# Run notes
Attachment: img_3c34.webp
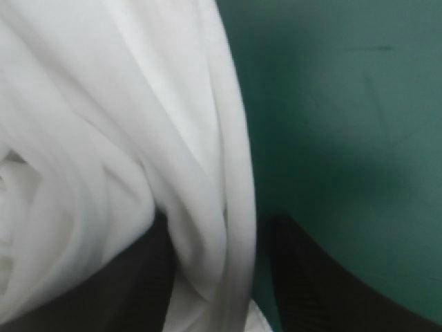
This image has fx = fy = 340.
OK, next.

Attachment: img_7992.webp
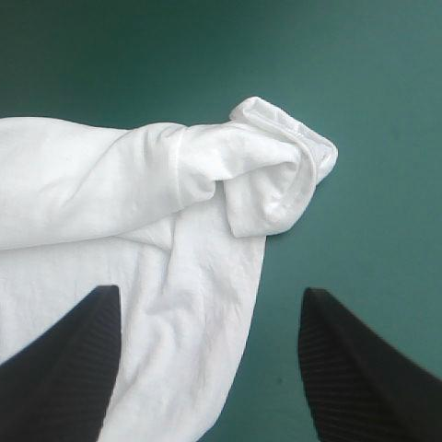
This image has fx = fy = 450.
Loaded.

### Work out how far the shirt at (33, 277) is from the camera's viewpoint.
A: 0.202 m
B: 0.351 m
B

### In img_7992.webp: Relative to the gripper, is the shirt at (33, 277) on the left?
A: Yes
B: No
A

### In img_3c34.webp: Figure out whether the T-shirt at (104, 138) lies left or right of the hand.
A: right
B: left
B

